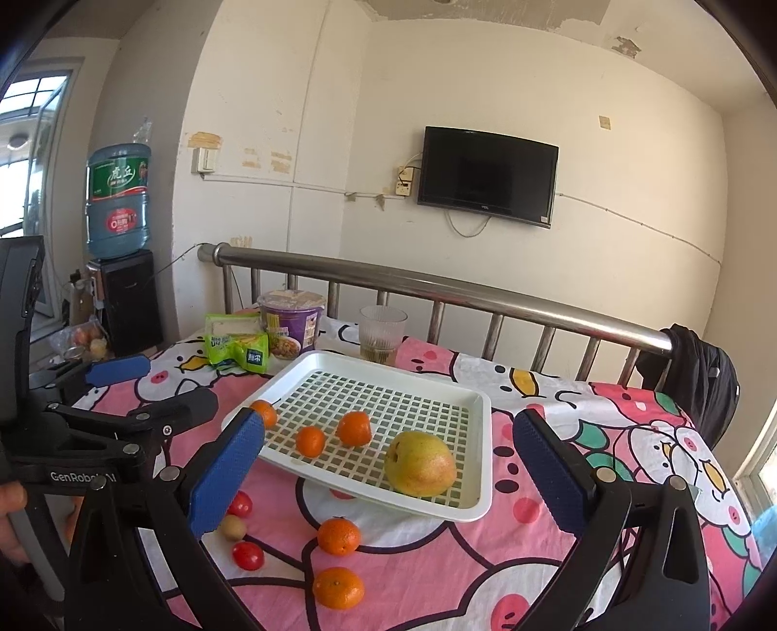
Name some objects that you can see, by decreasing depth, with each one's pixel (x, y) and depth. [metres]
- black flat-screen television: [496, 174], 1.378 m
- clear plastic cup: [381, 328], 0.506 m
- green snack package: [240, 339], 0.462 m
- white plastic tray: [317, 389], 0.454 m
- red cherry tomato: [241, 506], 0.225 m
- brown round fruit: [336, 536], 0.208 m
- brown round fruit: [232, 527], 0.200 m
- red cherry tomato: [247, 556], 0.175 m

